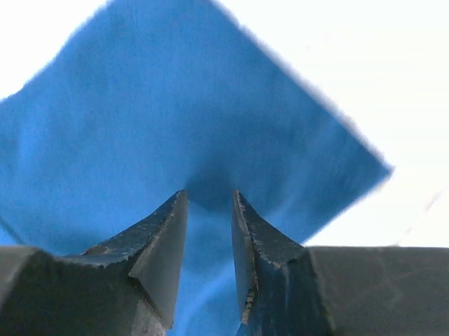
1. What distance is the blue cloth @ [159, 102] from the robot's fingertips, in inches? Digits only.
2.1
